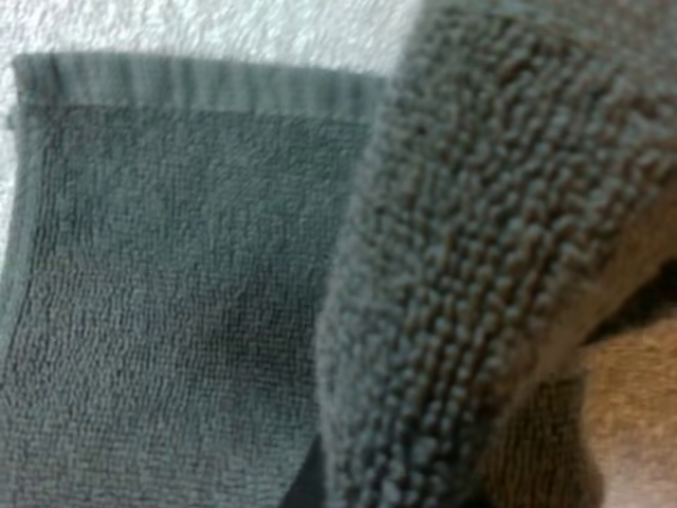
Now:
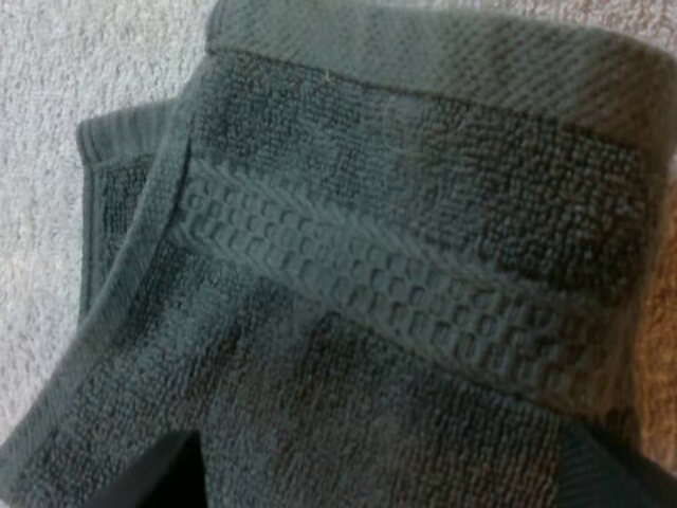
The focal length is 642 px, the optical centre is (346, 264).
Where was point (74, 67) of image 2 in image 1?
out of view
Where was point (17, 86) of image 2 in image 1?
out of view
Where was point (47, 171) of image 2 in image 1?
out of view
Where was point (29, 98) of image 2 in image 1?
out of view
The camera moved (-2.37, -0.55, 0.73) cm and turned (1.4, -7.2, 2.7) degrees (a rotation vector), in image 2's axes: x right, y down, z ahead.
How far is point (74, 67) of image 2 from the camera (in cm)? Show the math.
In image 1: out of view, so can't triangulate
Estimated depth ≈ 21.1 cm
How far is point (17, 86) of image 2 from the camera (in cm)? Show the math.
In image 1: out of view, so can't triangulate
Estimated depth ≈ 21.6 cm
